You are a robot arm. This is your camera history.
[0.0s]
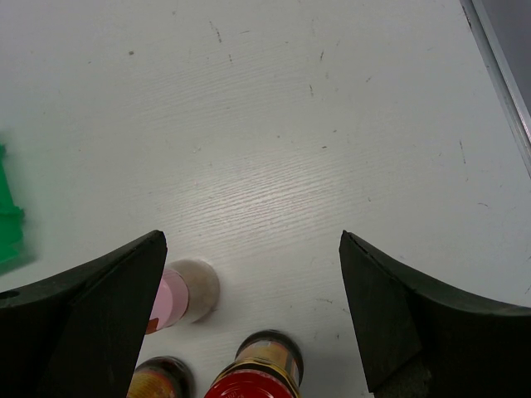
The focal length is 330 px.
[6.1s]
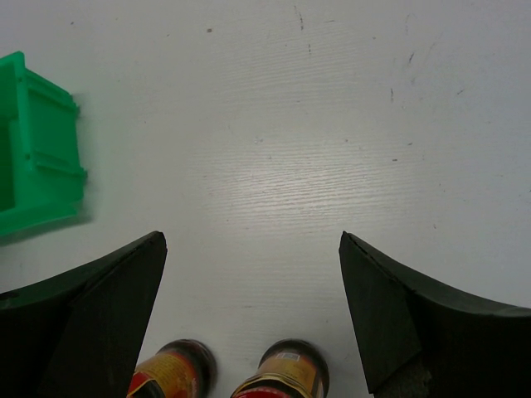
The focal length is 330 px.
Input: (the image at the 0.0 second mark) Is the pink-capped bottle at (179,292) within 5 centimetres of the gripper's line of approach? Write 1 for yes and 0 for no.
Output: 0
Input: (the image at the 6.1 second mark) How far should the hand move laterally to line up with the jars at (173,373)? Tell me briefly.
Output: It comes to 7.2 centimetres left.
